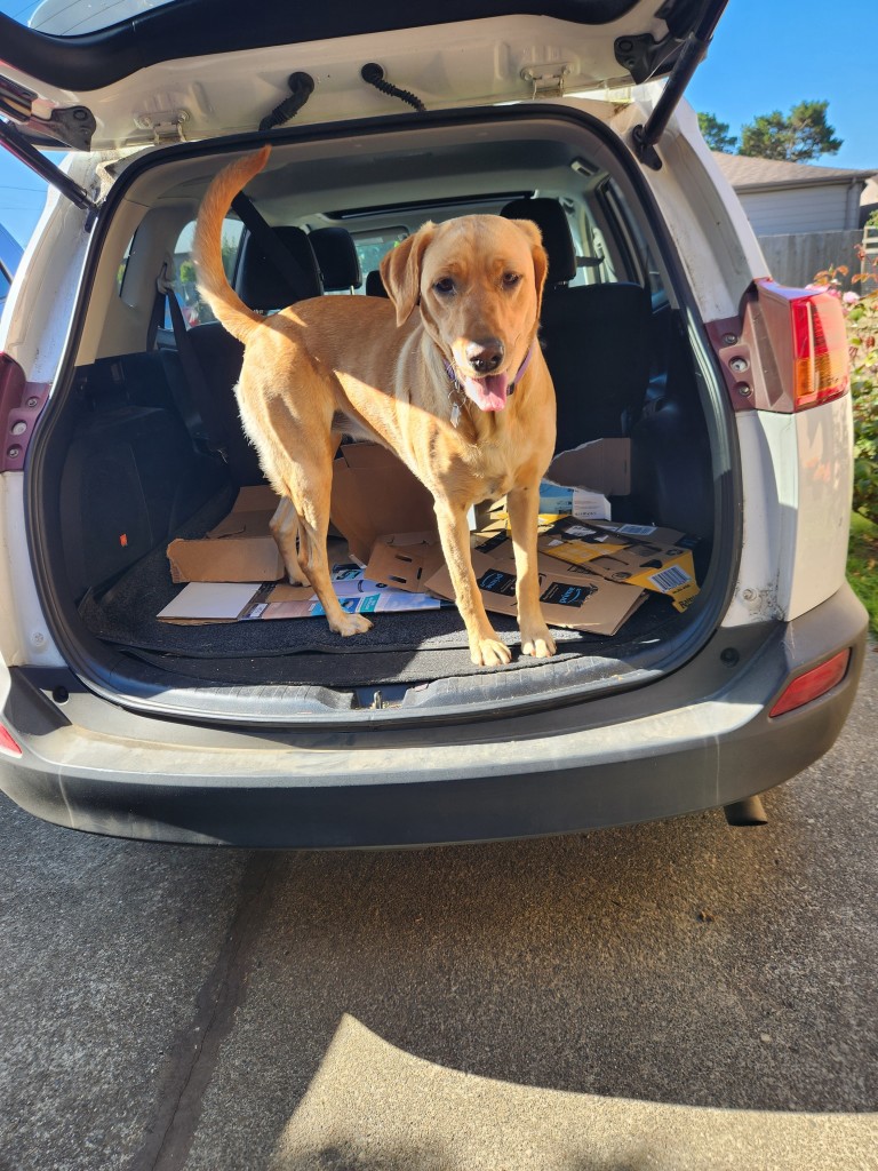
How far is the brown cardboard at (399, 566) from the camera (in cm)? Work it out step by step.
Edge pixels: (367, 564), (443, 563)
Real size ≈ 29.6 cm
Size in pixels = sqrt((443 - 367)^2 + (564 - 563)^2) = 76 px
Focal length ≈ 740 px
Distance from the camera = focal length * real size / size in pixels = 740 * 29.6 / 76 = 288.2 cm
